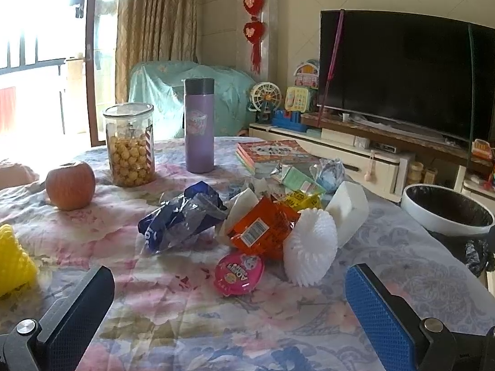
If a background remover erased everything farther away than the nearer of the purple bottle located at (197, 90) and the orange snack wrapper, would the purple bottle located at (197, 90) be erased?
yes
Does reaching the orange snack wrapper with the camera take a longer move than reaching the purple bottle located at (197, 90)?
no
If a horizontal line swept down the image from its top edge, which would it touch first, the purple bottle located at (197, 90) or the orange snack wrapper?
the purple bottle
